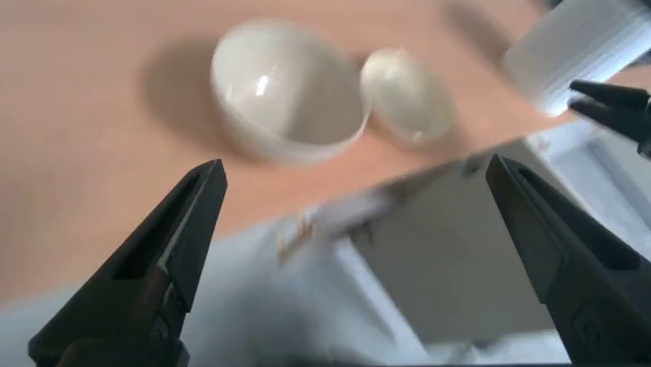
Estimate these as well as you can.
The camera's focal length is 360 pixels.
the point at (347, 31)/the point at (130, 192) farther from lens = The point at (347, 31).
distance from camera to the point at (48, 249) = 251 millimeters.
the point at (449, 64) distance from viewpoint = 577 millimeters.
range to the point at (344, 355) = 1072 millimeters.
the point at (401, 104) depth (from camera) = 478 millimeters.
Euclidean the point at (401, 104)–the point at (35, 300) = 423 millimeters.
3D distance between the point at (344, 355) and the point at (130, 192) = 961 millimeters.
